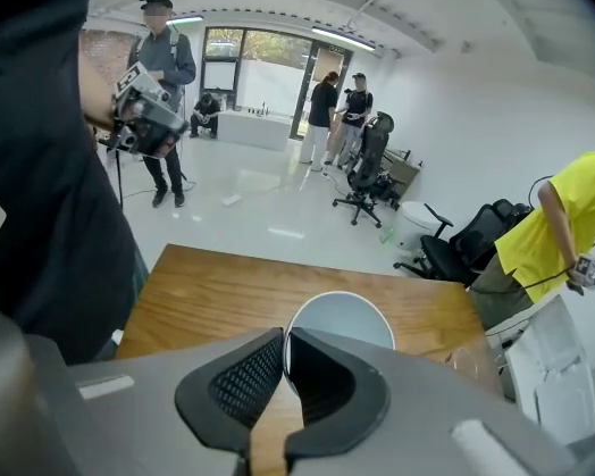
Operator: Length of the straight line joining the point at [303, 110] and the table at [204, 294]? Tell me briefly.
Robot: Best guess: 4.98 meters.
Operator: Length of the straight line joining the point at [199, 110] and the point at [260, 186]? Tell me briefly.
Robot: Best guess: 2.50 meters.
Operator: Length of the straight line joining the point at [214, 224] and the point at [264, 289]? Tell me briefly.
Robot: Best guess: 1.32 meters.
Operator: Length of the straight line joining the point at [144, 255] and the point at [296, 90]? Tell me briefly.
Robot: Best guess: 4.72 meters.
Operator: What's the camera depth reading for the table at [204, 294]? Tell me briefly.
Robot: Close to 0.28 meters.
